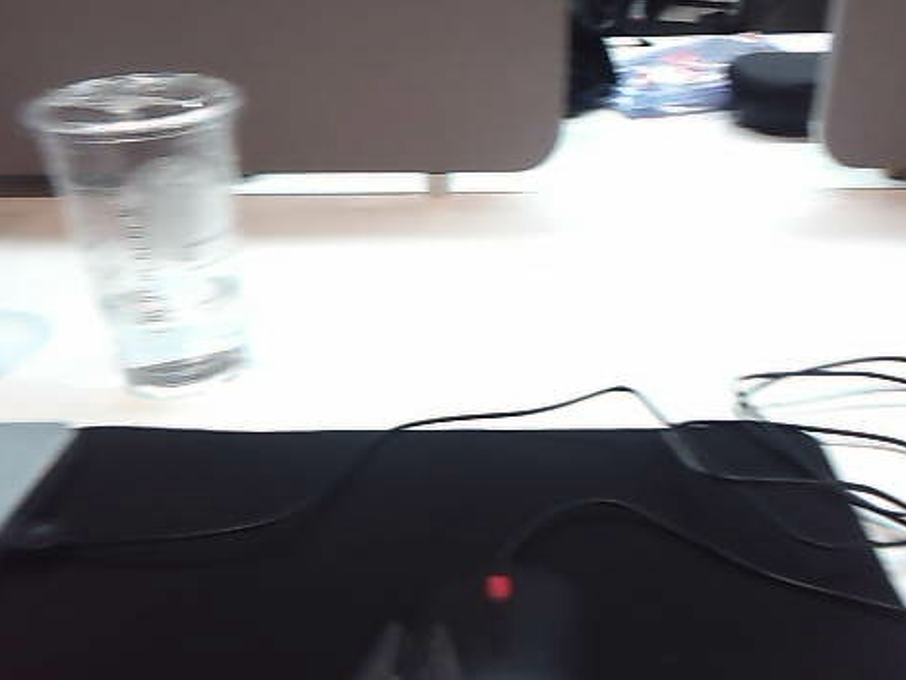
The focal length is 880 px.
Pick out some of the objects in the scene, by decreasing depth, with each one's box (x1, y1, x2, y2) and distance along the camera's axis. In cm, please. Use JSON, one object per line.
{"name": "clear plastic bag", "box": [612, 35, 778, 118], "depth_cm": 100.7}
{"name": "black round object", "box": [730, 52, 823, 136], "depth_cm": 85.7}
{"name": "clear plastic cup", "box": [21, 74, 246, 391], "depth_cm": 39.1}

